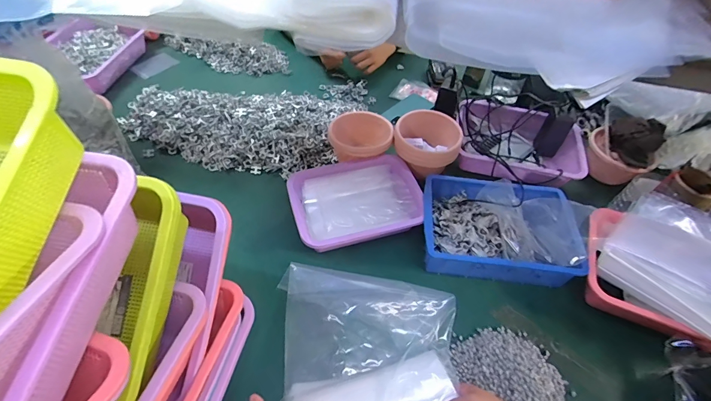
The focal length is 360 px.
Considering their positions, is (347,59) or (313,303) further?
(347,59)

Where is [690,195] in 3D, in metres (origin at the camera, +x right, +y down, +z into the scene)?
(0.733, -0.011, 0.785)

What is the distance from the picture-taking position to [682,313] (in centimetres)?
59.5

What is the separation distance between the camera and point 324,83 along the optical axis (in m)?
1.089

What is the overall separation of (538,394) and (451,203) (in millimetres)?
379

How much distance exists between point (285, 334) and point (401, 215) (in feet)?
1.043

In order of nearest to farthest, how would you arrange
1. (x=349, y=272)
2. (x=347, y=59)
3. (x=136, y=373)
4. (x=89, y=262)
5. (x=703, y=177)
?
(x=89, y=262) → (x=136, y=373) → (x=349, y=272) → (x=703, y=177) → (x=347, y=59)

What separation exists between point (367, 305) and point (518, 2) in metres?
0.515

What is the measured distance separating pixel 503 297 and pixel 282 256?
0.445 m

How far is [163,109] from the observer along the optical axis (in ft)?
3.057

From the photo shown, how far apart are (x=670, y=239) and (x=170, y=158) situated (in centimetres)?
110.8

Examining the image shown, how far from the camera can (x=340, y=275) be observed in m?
0.699

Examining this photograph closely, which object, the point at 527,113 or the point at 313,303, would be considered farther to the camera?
the point at 527,113

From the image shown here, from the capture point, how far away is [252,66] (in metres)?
1.111

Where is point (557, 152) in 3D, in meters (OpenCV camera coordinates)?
(0.535, -0.126, 0.949)

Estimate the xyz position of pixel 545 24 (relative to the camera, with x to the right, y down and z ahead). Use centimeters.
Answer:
(18.7, -17.4, 35.4)

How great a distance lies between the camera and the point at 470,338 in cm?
64.4

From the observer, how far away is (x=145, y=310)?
0.343m

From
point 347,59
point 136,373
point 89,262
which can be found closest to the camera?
point 89,262

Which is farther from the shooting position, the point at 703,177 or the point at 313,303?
the point at 703,177

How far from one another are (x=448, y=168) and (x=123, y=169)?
2.498 ft

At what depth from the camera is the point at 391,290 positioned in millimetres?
671

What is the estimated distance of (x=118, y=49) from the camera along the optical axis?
3.392 feet
